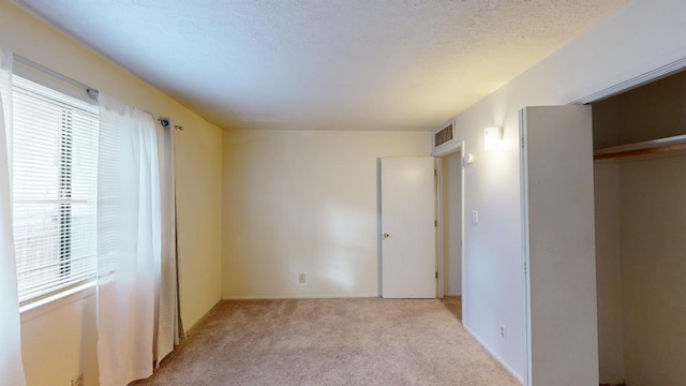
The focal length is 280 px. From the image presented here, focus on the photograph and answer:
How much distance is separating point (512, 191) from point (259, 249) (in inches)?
123

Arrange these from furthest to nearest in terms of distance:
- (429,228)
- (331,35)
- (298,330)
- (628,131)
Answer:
(429,228) > (298,330) > (628,131) > (331,35)

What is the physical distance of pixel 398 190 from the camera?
154 inches

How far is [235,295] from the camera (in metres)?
3.88

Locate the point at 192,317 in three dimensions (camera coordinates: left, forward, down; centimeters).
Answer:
(164, 305, 136)

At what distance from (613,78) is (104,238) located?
3148mm

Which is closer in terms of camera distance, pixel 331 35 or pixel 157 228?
pixel 331 35

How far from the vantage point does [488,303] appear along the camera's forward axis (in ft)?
8.52

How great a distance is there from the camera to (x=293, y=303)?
12.1 feet

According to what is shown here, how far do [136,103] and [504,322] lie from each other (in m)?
3.49

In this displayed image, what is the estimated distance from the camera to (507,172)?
7.56 feet

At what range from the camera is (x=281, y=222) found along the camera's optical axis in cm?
395

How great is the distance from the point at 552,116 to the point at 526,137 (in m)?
0.20

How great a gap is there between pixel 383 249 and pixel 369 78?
2408 millimetres

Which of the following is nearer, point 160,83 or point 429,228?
point 160,83

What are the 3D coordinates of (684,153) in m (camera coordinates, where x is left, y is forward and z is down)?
(-2.20, 1.80, -0.25)

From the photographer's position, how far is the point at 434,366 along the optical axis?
234 cm

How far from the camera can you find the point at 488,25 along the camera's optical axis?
153 centimetres

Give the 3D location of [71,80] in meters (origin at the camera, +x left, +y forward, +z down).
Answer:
(1.62, 1.67, -0.67)

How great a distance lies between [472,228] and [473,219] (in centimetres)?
11

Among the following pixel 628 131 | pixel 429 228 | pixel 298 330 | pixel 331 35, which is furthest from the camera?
pixel 429 228

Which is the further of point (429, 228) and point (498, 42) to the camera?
point (429, 228)

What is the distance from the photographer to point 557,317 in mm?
1636
